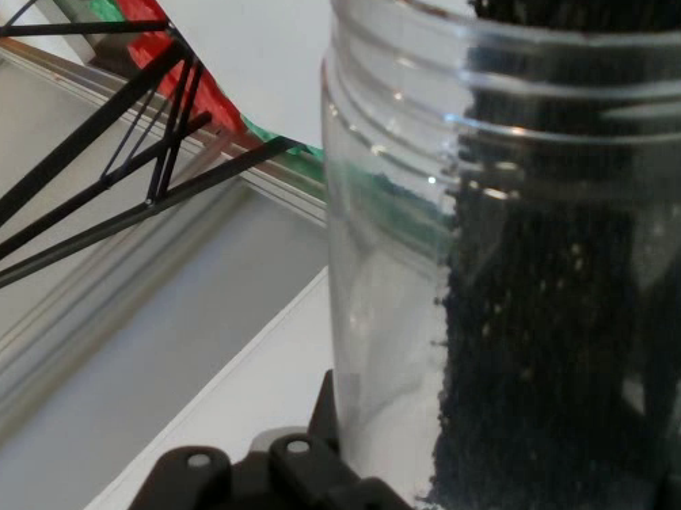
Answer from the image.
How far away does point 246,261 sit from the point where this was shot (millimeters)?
The depth is 1009 mm.
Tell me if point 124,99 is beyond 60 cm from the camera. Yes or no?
Yes.
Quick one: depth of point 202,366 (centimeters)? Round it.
Roughly 91 cm from the viewpoint.
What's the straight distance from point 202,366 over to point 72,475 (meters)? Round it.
Around 0.19 m, point to point.
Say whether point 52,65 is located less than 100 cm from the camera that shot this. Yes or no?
No.
